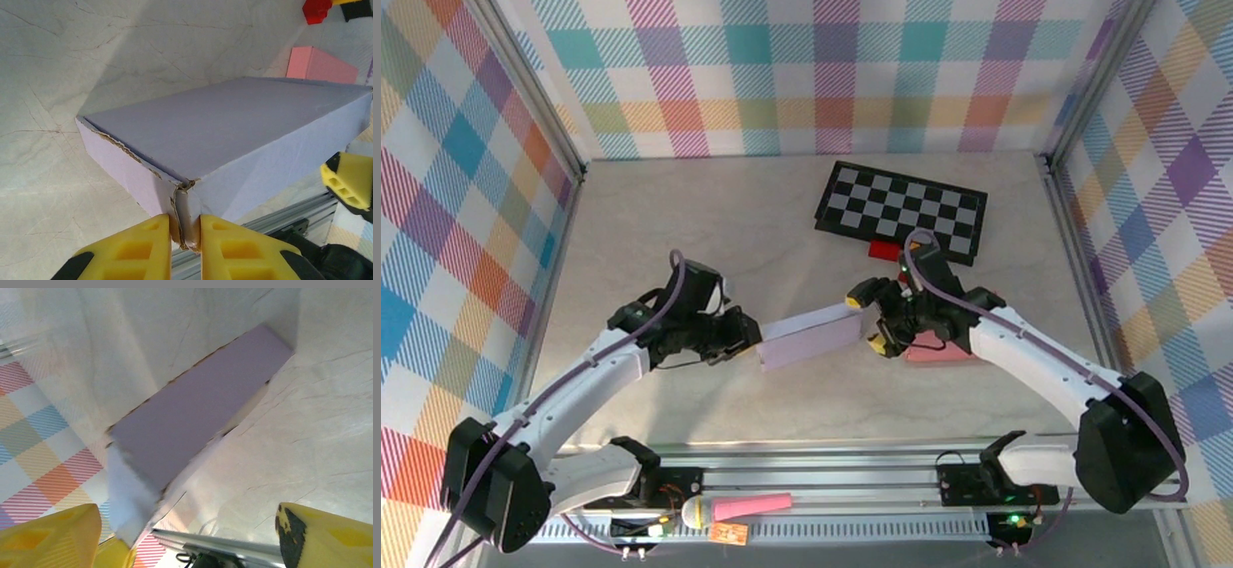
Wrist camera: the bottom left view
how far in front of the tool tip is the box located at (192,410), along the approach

Approximately 2.5 cm

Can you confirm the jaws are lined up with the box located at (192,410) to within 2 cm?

No

